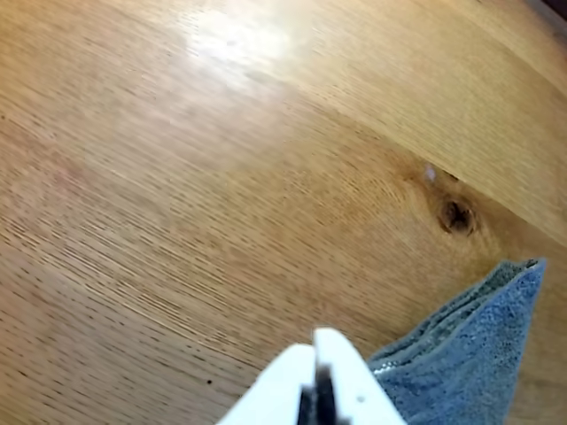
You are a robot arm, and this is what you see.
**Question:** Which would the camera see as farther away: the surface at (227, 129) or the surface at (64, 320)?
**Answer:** The surface at (227, 129), I'd say.

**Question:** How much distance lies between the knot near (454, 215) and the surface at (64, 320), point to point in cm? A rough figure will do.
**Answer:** It comes to 16 cm.

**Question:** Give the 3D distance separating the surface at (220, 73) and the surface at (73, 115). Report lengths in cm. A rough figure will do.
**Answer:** 6 cm or so.

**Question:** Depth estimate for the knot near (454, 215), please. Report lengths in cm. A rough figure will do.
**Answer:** 16 cm.

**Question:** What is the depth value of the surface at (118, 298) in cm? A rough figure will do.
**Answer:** About 12 cm.

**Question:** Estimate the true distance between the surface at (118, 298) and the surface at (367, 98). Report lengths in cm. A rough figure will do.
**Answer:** Close to 13 cm.

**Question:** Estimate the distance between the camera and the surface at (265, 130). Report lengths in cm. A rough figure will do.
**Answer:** Its depth is about 15 cm.

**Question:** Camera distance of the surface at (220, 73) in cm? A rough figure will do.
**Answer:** Looks like 15 cm.

